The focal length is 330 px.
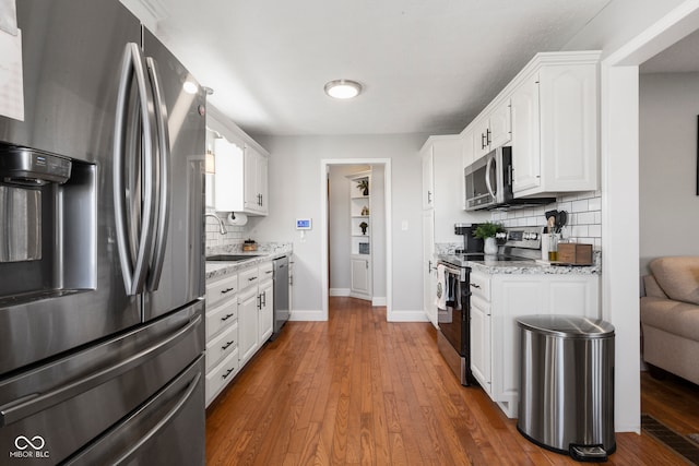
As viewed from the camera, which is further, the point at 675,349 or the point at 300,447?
the point at 675,349

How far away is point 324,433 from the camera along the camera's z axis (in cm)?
188

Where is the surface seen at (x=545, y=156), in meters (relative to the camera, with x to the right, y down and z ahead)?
(1.22, -0.48, 2.07)

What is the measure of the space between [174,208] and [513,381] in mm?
2100

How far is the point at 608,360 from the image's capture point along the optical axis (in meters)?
1.69

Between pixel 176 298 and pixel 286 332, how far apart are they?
2.90 meters

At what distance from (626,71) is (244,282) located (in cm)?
283

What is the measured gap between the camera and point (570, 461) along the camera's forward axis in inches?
64.6

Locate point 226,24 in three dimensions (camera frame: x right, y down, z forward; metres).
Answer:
(-0.77, -1.30, 2.07)

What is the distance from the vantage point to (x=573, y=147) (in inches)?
79.8

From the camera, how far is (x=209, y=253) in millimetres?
3215

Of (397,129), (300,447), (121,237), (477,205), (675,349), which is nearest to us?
(121,237)

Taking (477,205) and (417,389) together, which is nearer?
(417,389)

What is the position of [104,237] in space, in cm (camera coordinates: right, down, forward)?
(-59, 1, 80)

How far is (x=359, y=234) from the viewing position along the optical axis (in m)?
5.95

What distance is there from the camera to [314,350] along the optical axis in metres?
3.21

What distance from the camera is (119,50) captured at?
0.83 m

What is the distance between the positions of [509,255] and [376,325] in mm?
1789

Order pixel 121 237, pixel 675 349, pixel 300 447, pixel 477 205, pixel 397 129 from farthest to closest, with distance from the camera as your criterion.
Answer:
1. pixel 397 129
2. pixel 477 205
3. pixel 675 349
4. pixel 300 447
5. pixel 121 237

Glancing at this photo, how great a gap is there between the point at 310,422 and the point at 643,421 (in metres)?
1.98

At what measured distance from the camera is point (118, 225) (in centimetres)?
81

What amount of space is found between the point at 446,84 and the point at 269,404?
9.53ft

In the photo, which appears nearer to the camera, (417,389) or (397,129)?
(417,389)
